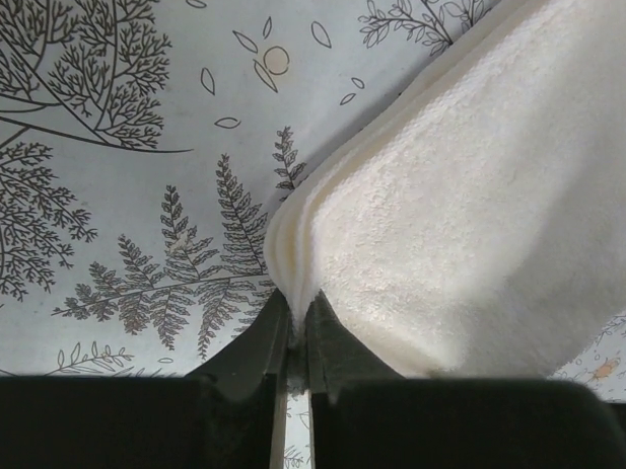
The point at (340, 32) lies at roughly 0.12 m from the camera.
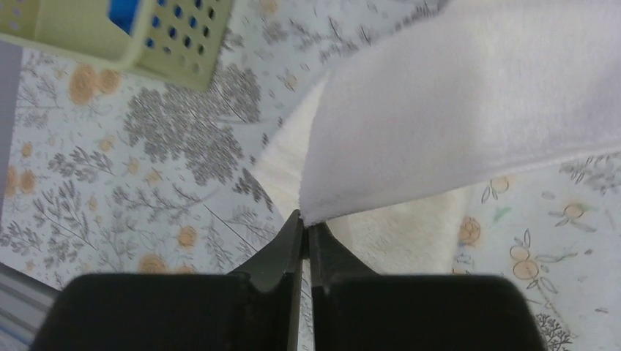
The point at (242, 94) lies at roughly 0.26 m from the camera.
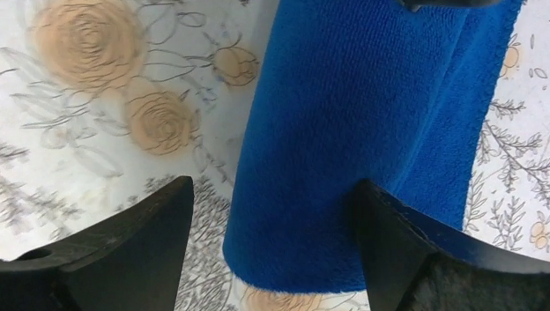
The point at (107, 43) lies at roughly 0.15 m from the camera.
